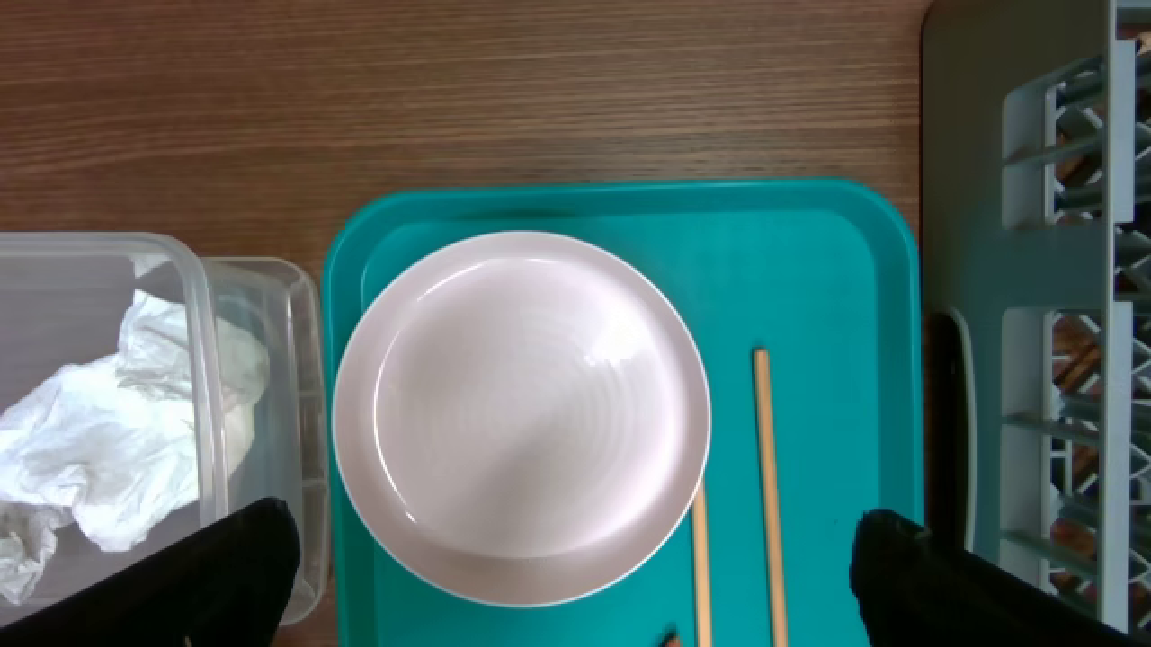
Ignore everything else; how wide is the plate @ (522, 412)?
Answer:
0.185 m.
